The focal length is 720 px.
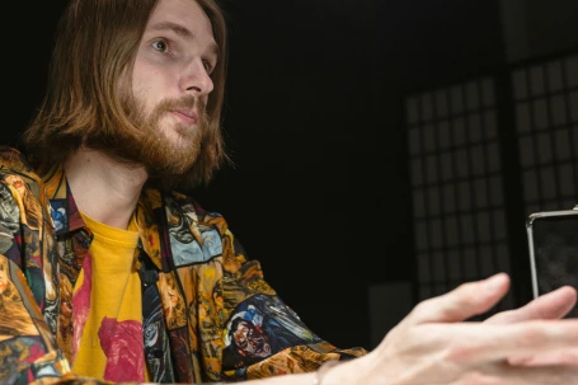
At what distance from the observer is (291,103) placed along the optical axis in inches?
90.4

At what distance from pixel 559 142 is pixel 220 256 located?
1.57m

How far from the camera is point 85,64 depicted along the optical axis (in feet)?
4.83

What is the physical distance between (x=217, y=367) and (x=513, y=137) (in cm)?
167

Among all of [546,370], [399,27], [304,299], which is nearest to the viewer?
[546,370]

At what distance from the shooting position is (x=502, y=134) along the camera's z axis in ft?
8.75

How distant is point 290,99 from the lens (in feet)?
7.53

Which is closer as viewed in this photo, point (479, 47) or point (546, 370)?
point (546, 370)

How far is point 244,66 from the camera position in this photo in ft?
7.16

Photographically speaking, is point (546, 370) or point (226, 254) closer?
point (546, 370)

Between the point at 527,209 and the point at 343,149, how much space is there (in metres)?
0.67

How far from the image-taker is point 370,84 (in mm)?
2588

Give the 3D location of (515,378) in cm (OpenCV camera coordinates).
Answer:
(18, 15, 57)

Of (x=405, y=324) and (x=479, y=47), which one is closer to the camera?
(x=405, y=324)

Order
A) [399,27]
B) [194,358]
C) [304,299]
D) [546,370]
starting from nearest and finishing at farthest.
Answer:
[546,370], [194,358], [304,299], [399,27]

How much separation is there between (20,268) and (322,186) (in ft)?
4.46

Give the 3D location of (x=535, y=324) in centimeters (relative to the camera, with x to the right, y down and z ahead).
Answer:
(19, 10, 55)

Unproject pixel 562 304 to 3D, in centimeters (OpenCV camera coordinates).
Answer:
(24, 10, 63)

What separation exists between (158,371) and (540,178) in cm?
166

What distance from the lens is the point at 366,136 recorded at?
8.37ft

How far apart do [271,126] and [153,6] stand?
31.2 inches

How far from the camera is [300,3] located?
7.71 feet

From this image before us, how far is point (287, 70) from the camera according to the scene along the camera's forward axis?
2.30m
